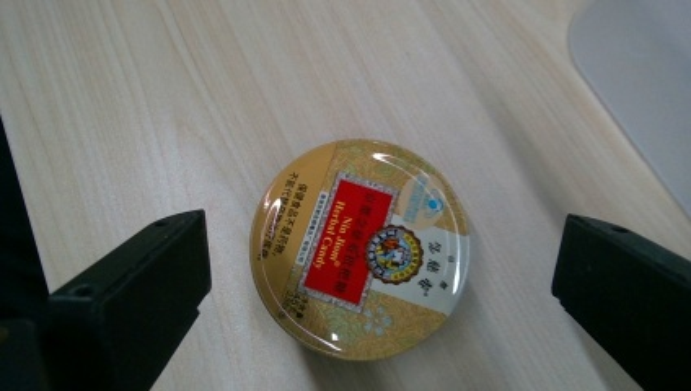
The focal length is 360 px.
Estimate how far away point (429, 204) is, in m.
0.114
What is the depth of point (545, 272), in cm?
13.0
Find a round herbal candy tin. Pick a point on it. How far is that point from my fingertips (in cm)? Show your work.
Where the fingertips would meet: pixel (372, 216), depth ~ 11.2 cm
Round herbal candy tin: pixel (359, 241), depth ~ 11.2 cm
Ahead = object depth - fingertip depth = 11.2 - 11.2 = 0.0 cm
Right of the fingertips ~ -0.4 cm
Down from the fingertips ~ 0.8 cm
Straight-line distance = sqrt(ahead**2 + right**2 + down**2) = sqrt(0.0**2 + (-0.4)**2 + 0.8**2) = 0.9 cm
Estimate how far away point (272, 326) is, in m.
0.128
